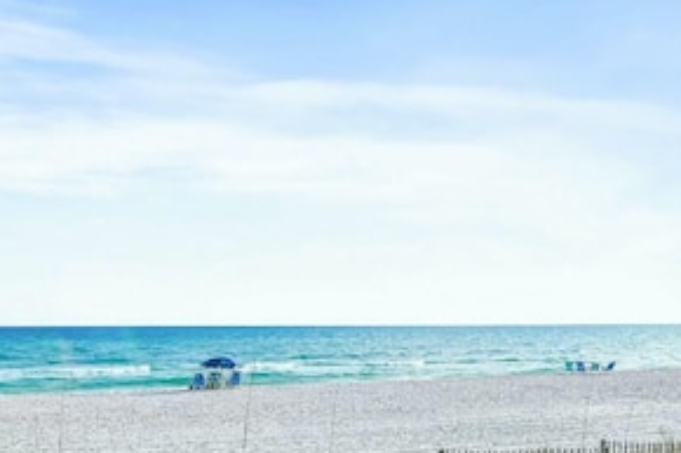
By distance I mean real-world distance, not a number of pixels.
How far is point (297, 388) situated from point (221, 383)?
5770 mm

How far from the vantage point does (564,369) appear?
69383 mm

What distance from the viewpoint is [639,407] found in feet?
125

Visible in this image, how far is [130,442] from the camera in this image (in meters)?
29.8

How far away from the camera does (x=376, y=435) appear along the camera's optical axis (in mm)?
29719

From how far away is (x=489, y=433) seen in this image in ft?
97.1

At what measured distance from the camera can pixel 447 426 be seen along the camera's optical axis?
3186 centimetres

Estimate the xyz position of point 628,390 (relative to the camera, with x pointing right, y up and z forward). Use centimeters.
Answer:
(1491, -860, 4619)

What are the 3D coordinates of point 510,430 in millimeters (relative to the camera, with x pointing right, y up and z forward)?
(5708, -6859, 30260)

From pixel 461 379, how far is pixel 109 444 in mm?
30839

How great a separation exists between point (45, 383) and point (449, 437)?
37.3 meters

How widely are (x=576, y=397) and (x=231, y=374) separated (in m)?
22.6

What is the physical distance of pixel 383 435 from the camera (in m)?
29.7

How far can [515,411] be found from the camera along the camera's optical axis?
37005 mm

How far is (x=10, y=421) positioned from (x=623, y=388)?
29.4 meters

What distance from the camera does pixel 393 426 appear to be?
3247cm

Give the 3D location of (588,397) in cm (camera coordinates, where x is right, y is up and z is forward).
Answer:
(1187, -828, 4292)

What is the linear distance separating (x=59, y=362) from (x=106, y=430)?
4656cm
